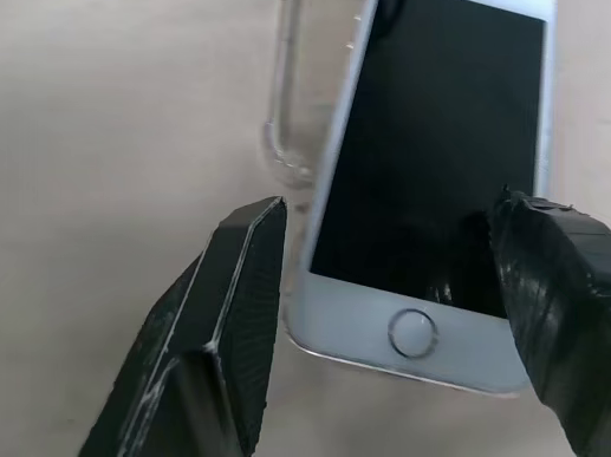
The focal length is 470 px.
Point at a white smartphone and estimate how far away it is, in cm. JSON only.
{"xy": [474, 19], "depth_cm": 13.3}
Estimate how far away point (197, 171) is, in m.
0.118
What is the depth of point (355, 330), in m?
0.096
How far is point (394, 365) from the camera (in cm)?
9.5
